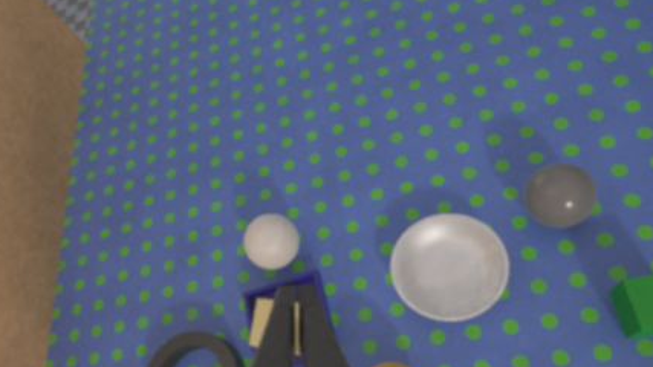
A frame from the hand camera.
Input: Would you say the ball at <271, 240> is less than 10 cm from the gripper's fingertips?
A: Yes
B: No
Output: B: No
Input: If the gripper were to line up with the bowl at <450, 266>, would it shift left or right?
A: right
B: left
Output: A: right
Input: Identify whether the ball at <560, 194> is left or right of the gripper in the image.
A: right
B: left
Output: A: right
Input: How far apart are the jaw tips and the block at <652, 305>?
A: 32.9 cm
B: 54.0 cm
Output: A: 32.9 cm
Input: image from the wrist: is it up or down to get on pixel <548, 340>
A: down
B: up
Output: A: down
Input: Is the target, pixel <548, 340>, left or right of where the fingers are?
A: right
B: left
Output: A: right
